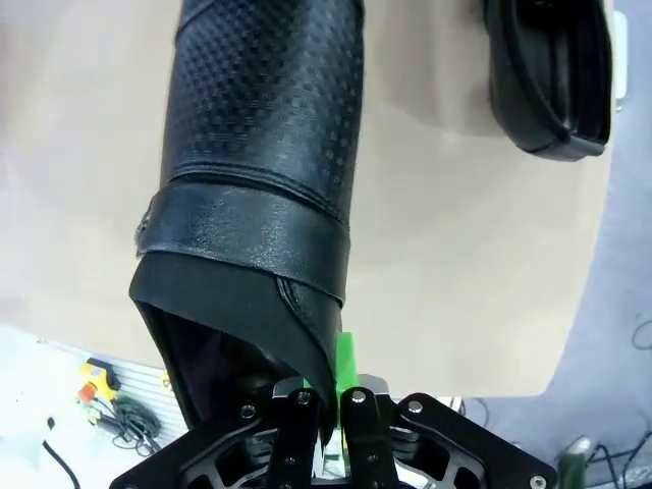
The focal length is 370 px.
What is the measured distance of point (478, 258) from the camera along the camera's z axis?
0.986 ft

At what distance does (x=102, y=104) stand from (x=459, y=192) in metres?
0.339

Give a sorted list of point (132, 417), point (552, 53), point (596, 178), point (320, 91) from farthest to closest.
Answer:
1. point (132, 417)
2. point (596, 178)
3. point (552, 53)
4. point (320, 91)

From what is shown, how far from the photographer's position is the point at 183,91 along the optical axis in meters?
0.110

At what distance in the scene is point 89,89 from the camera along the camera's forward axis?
0.287 meters

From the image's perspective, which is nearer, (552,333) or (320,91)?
(320,91)

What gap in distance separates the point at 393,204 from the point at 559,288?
17.9 centimetres

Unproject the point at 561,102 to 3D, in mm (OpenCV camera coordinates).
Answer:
(158, -101, 200)

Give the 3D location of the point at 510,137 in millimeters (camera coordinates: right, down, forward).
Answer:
(115, -73, 205)

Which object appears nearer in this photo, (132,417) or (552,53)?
(552,53)

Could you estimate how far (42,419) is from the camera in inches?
24.64

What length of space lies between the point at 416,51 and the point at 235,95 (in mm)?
186

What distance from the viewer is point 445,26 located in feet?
0.720

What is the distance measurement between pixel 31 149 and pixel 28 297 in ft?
0.943

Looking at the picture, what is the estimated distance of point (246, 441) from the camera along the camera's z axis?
0.293 ft

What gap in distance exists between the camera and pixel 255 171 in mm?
98

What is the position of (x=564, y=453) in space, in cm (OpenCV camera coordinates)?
(142.7, 121.5, 165.7)

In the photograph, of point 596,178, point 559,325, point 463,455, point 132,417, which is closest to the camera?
point 463,455

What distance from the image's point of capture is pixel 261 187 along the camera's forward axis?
9.7 centimetres

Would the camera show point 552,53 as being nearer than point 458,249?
Yes

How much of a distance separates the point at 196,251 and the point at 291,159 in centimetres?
3.7

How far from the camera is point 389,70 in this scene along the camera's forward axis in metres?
0.244

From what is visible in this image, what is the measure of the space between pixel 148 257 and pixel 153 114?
25.3 cm
